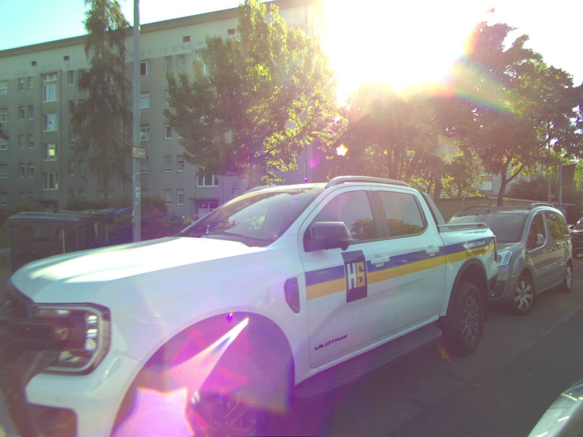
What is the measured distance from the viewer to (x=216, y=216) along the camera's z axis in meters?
3.27

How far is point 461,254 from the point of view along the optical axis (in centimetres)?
387

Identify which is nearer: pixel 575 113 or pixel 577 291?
pixel 577 291

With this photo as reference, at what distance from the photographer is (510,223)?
26.3 ft

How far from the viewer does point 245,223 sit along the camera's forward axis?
2.75m

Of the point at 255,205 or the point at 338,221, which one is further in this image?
the point at 255,205

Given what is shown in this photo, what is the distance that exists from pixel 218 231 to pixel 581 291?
7901 millimetres

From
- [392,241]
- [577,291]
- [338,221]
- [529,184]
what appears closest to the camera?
[338,221]

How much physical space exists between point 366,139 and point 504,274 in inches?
677

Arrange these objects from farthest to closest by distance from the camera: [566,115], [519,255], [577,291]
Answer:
[566,115] → [577,291] → [519,255]

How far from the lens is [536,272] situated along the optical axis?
6.05m

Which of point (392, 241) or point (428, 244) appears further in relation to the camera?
point (428, 244)

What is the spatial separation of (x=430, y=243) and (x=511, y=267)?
2823 millimetres

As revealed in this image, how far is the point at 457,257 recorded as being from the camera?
12.6 feet

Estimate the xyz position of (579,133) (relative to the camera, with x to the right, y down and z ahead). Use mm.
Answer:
(14851, -4249, 19041)

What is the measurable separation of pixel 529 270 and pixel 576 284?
10.8 ft

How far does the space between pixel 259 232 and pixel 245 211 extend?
523 millimetres

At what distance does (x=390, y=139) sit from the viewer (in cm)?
2247

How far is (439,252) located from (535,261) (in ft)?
11.2

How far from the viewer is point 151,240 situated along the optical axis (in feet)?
8.72

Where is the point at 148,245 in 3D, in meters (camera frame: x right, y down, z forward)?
(-0.94, 0.17, 2.36)

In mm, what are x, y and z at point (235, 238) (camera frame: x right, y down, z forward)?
(-399, 134, 2529)

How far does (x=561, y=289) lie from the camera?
24.9ft
